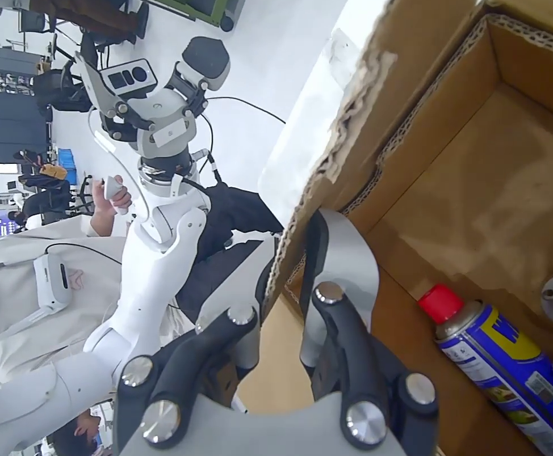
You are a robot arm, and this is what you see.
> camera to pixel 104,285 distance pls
Roughly 0.766 m
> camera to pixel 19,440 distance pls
Roughly 0.287 m
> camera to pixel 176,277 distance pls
Roughly 0.449 m
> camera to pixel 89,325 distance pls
Roughly 0.702 m
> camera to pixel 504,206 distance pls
Roughly 0.278 m
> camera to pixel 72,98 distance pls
Roughly 2.219 m
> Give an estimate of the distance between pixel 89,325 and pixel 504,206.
Roughly 0.907 m
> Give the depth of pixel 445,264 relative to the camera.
Roughly 0.325 m
